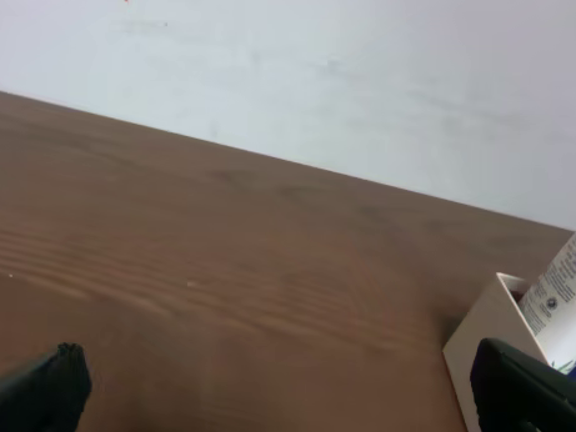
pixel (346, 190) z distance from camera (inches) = 23
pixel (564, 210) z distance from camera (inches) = 26
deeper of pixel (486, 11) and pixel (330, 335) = pixel (486, 11)
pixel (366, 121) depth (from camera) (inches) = 23
